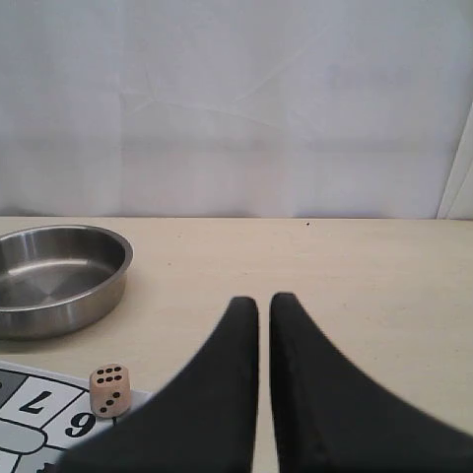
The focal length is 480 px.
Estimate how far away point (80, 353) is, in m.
0.448
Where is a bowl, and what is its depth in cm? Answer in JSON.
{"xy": [42, 281], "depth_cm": 55.2}
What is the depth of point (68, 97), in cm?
65.1
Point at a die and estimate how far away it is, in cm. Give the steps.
Position in the image: (110, 391)
Endpoints: (90, 390), (130, 390)
Span in the image = 130 - 90 = 40 px
Real span ≈ 3.0 cm
Distance from the camera = focal length × real span / span in the image = 480 × 3.0 / 40 = 36.0 cm
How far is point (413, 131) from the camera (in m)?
0.677
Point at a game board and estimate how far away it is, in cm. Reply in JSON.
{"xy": [3, 418], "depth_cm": 38.0}
